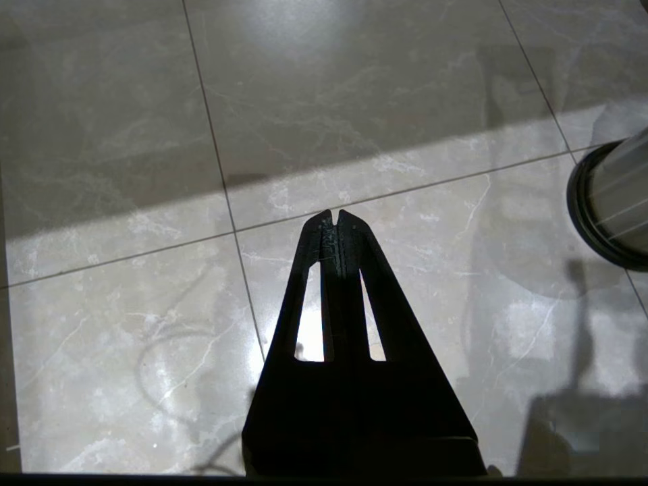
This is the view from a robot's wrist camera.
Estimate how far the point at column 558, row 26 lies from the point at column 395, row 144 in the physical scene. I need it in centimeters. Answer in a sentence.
The distance of the point at column 395, row 144 from the point at column 558, row 26 is about 42.7 cm.
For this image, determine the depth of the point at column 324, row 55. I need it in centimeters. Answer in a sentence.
In camera coordinates, the point at column 324, row 55 has a depth of 84.2 cm.
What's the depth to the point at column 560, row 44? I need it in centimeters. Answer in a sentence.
The depth of the point at column 560, row 44 is 88.0 cm.
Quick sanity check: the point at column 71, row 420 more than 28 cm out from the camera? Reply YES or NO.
YES
